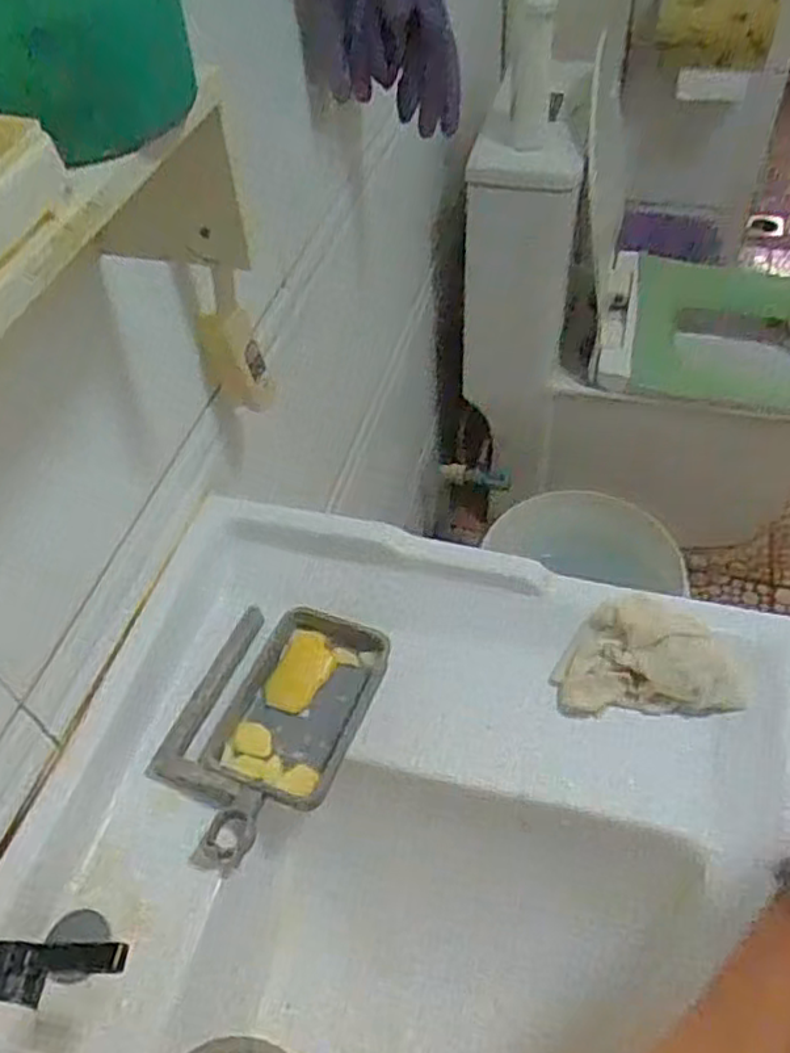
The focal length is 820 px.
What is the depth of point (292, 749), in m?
0.550
